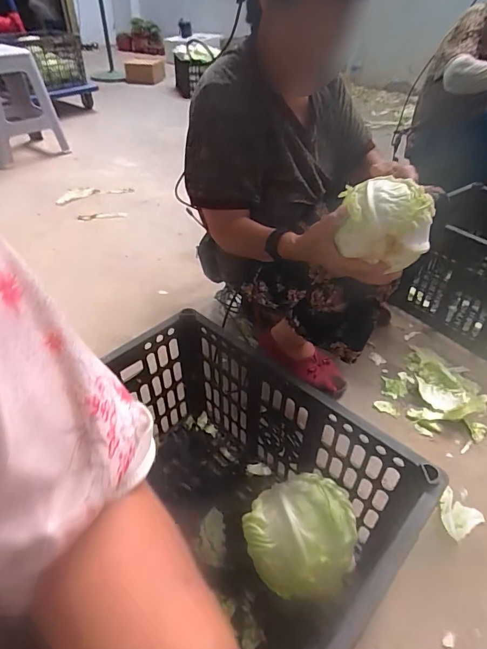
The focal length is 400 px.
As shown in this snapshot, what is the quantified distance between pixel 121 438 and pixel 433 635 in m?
0.641

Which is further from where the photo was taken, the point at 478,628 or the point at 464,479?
the point at 464,479

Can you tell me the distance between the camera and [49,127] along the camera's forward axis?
7.205ft

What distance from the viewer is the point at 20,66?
6.920 ft

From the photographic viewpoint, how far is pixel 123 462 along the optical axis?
0.209m

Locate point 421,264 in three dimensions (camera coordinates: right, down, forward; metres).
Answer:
(0.507, -0.171, 1.137)

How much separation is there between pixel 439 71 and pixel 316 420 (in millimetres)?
1695

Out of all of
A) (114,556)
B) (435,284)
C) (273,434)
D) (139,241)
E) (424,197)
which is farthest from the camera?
(139,241)

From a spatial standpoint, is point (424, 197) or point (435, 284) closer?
point (424, 197)

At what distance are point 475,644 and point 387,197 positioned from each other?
65.0cm

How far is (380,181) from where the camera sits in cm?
57.7

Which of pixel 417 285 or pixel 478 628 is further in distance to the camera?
pixel 417 285

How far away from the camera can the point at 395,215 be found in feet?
1.808

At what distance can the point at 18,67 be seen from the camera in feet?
6.952

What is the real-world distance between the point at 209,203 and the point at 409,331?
27.68 inches

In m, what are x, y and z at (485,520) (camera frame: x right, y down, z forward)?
(0.435, 0.352, 0.719)

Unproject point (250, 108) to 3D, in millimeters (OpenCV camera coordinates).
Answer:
(13, -386, 716)

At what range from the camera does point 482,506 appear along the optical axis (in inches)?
29.08

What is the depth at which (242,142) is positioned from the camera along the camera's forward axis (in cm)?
76.2

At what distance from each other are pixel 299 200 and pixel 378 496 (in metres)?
0.571

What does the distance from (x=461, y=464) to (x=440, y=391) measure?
177mm

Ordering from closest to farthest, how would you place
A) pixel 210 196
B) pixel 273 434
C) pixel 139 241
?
pixel 273 434 → pixel 210 196 → pixel 139 241

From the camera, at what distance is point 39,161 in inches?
91.47
